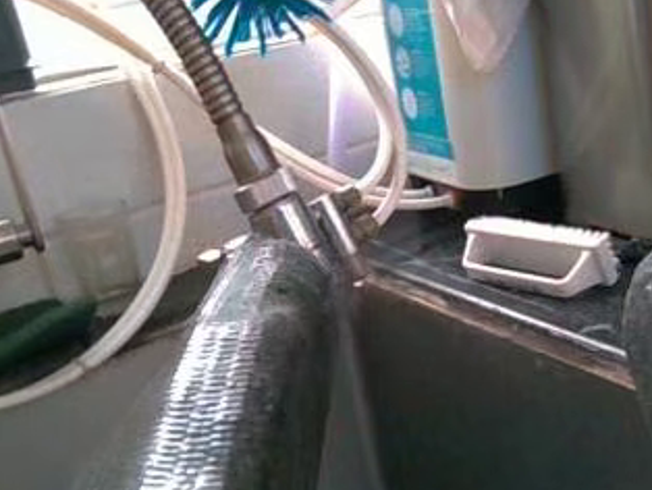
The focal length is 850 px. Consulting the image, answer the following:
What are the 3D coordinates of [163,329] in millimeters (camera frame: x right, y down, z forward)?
(-88, 46, 468)

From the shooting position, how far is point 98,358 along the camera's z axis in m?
0.441

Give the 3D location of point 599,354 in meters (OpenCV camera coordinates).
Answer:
(0.111, 0.044, 0.326)

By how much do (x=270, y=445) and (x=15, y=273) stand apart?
42.2cm

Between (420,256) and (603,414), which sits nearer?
(603,414)

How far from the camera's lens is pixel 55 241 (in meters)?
0.466

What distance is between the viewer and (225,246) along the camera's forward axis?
524 millimetres

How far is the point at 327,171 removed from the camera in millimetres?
462

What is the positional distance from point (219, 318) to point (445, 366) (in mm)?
358

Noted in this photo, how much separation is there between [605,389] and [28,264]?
306 mm

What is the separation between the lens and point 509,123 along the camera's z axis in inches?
17.59

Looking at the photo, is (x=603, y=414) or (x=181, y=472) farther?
(x=603, y=414)

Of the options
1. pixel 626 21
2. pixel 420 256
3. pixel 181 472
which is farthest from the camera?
pixel 420 256

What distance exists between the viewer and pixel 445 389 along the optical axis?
0.431 meters

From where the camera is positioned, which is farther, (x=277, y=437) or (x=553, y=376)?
(x=553, y=376)

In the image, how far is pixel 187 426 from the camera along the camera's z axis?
0.064 m

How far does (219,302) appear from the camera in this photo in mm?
82

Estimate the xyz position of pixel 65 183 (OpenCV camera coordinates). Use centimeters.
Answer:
(-14.2, -3.4, 47.5)

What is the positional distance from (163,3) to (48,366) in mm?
210

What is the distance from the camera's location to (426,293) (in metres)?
0.426

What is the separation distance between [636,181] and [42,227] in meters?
0.311

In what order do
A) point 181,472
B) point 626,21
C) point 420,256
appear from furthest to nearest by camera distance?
point 420,256
point 626,21
point 181,472

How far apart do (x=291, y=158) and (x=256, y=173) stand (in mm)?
140
